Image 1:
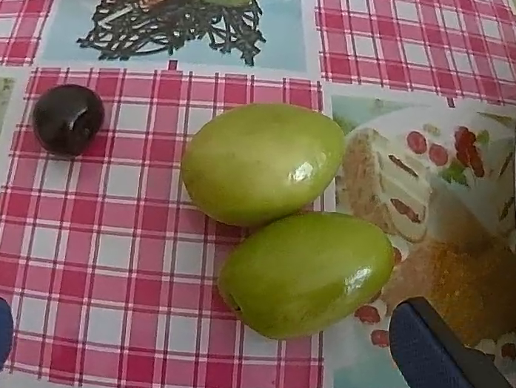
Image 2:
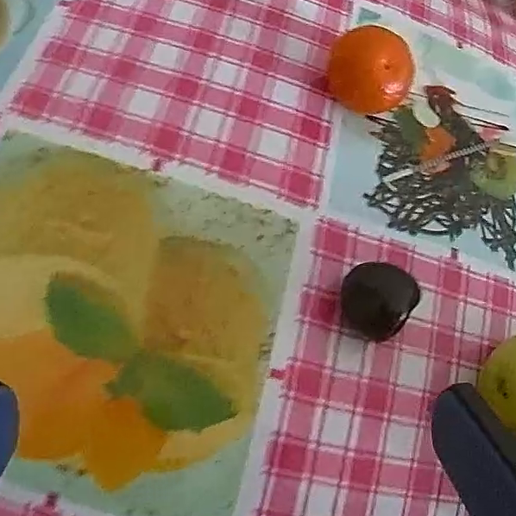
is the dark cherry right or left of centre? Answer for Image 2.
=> right
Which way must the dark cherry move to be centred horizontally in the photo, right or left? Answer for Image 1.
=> right
